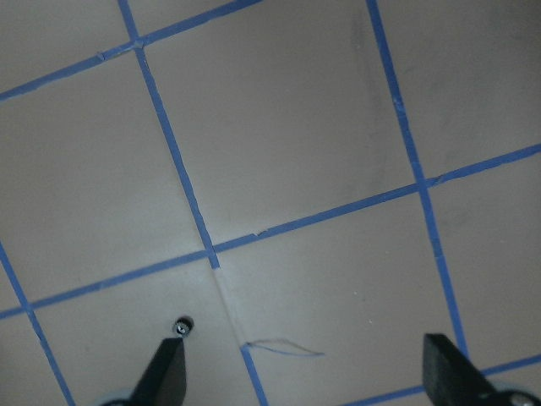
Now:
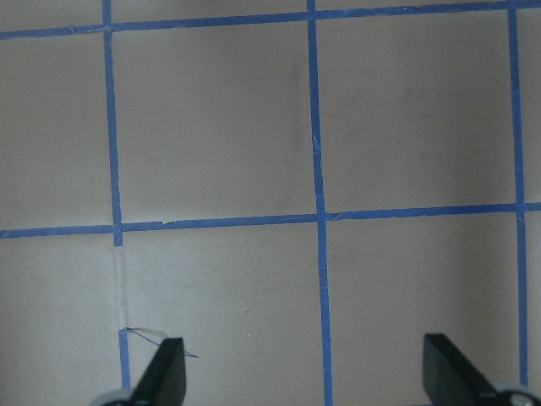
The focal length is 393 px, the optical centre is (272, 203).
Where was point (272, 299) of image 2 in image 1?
[387, 281]
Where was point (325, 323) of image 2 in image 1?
[448, 293]
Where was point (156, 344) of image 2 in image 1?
[280, 352]
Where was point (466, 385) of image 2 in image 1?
on the gripper
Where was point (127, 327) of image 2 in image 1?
[247, 343]
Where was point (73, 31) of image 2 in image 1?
[101, 58]
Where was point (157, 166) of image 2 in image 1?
[232, 177]
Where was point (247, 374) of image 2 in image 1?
[378, 359]
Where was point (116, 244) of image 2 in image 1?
[213, 266]
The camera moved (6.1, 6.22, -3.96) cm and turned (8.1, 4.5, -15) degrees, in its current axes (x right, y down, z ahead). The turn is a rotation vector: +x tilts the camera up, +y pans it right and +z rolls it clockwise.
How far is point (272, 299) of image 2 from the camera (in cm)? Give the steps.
In image 1: (387, 281)
Lens distortion: small
Without the rotation = (387, 281) rotated by (-8.1, -4.5, 15) degrees = (327, 363)
Parallax in y = 363 - 299 = 64 px
Pixels from centre = 363 - 203 = 160 px
Depth = (focal length * move down - pixels from centre * move ahead) / parallax = (393 * 6.22 - 160 * (-3.96)) / 64 = (2444.46 - (-633.6)) / 64 = 3078.06 / 64 = 48.1 cm
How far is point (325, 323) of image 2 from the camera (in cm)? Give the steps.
In image 1: (448, 293)
Lens distortion: small
Without the rotation = (448, 293) rotated by (-8.1, -4.5, 15) degrees = (384, 390)
Parallax in y = 390 - 323 = 67 px
Pixels from centre = 390 - 203 = 187 px
Depth = (focal length * move down - pixels from centre * move ahead) / parallax = (393 * 6.22 - 187 * (-3.96)) / 67 = (2444.46 - (-740.52)) / 67 = 3184.98 / 67 = 47.5 cm
